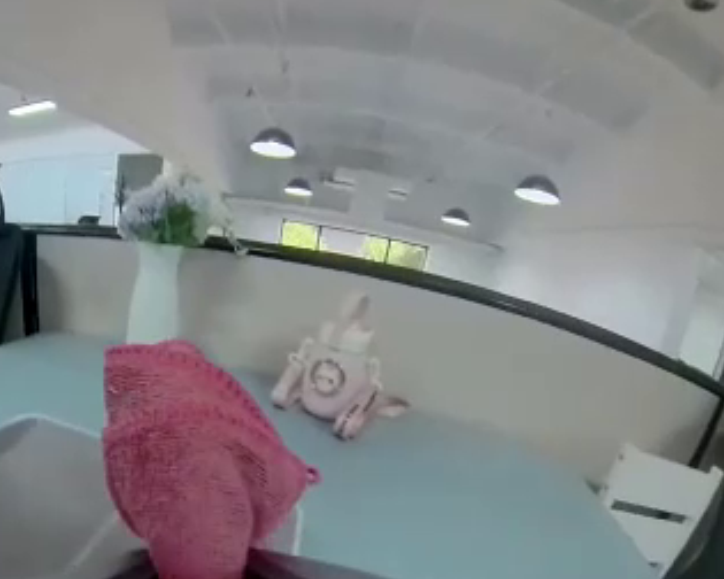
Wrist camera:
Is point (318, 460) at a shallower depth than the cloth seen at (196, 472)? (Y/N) N
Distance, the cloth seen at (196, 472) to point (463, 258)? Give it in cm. 615.6 centimetres
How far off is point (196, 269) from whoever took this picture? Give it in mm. 630 millimetres
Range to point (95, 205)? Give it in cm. 399.3 centimetres
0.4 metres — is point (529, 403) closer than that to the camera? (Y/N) N
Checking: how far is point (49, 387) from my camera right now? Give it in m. 0.360 metres
